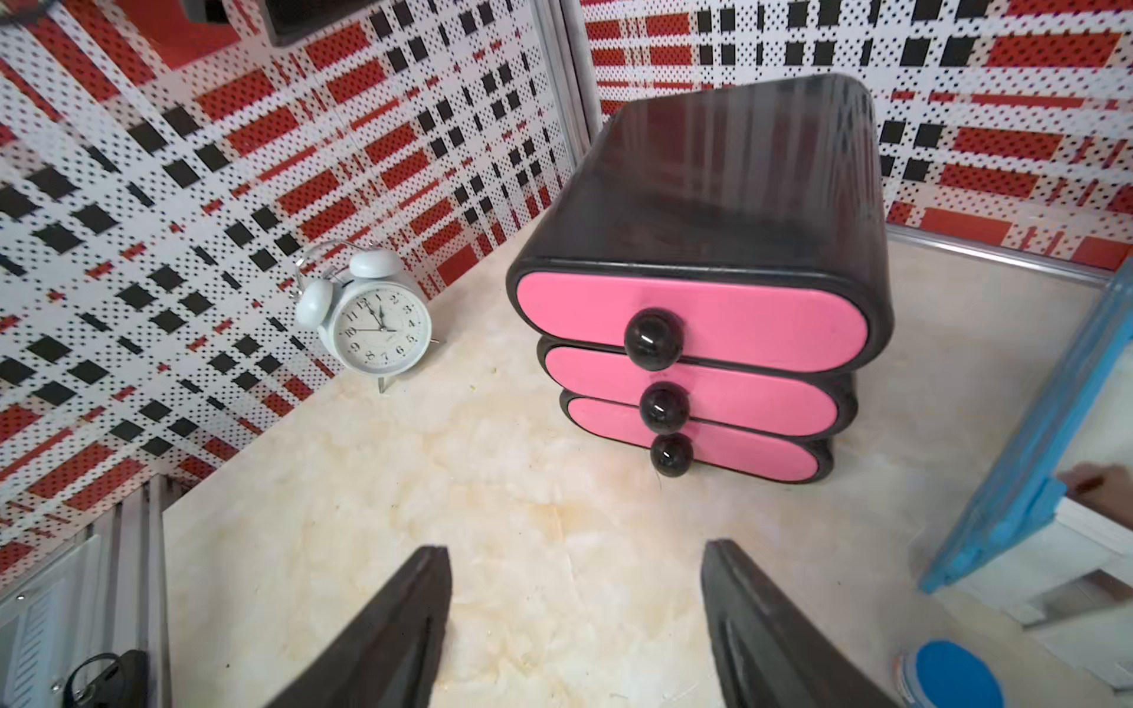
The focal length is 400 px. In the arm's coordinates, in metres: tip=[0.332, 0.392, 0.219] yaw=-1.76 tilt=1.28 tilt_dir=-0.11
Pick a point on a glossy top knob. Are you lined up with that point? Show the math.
Glossy top knob: pixel (652, 338)
Spot straight below the gripper: (658, 703)
Error right in the picture: about 0.031 m
Error up in the picture: about 0.112 m
Picture right, in the arm's axes = (cos(yaw), sin(yaw)) = (cos(-1.76), sin(-1.76)) = (-0.188, -0.982)
Picture up, in the arm's axes = (-sin(yaw), cos(yaw)) = (0.982, -0.188)
Move = error right * picture right + error up * picture up = 0.031 * (-0.188, -0.982) + 0.112 * (0.982, -0.188) = (0.104, -0.051) m
New position = tip + move = (0.332, 0.392) + (0.104, -0.051) = (0.436, 0.341) m
Length of the move = sqrt(0.104^2 + (-0.051)^2) = 0.116 m
Lined up (within 0.02 m)? 0.116 >= 0.02, so no
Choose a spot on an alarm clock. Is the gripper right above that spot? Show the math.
Alarm clock: pixel (373, 325)
Spot straight below the gripper: (658, 703)
Error right in the picture: about -0.254 m
Error up in the picture: about 0.293 m
Picture right, in the arm's axes = (cos(yaw), sin(yaw)) = (cos(-1.76), sin(-1.76)) = (-0.188, -0.982)
Picture up, in the arm's axes = (-sin(yaw), cos(yaw)) = (0.982, -0.188)
Move = error right * picture right + error up * picture up = -0.254 * (-0.188, -0.982) + 0.293 * (0.982, -0.188) = (0.335, 0.194) m
New position = tip + move = (0.332, 0.392) + (0.335, 0.194) = (0.667, 0.586) m
Length of the move = sqrt(0.335^2 + 0.194^2) = 0.387 m
Lined up (within 0.02 m)? 0.387 >= 0.02, so no
